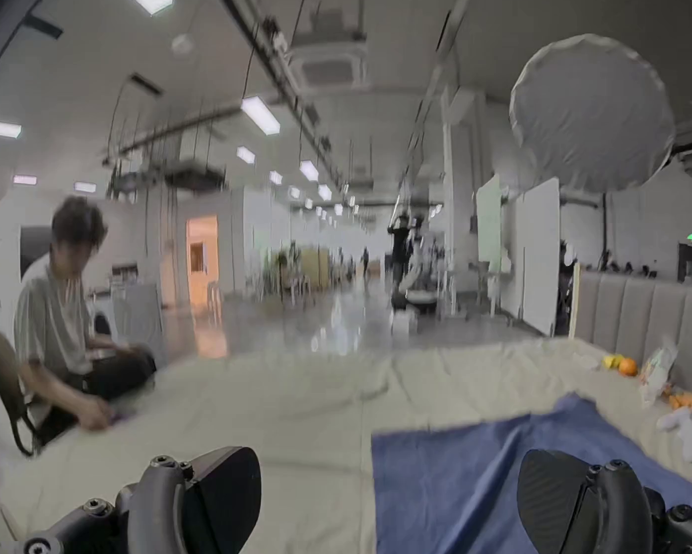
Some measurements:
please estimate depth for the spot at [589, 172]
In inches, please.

Close to 40.6 in.

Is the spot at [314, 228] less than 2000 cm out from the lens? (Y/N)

Y

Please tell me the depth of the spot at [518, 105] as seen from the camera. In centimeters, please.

Looks like 107.3 cm.

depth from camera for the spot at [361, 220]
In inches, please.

The camera is 315.8 in from the spot at [361, 220].

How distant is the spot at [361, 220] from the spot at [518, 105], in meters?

I'd say 6.994 m.

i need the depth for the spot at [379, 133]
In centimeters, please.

Maybe 769.5 cm.

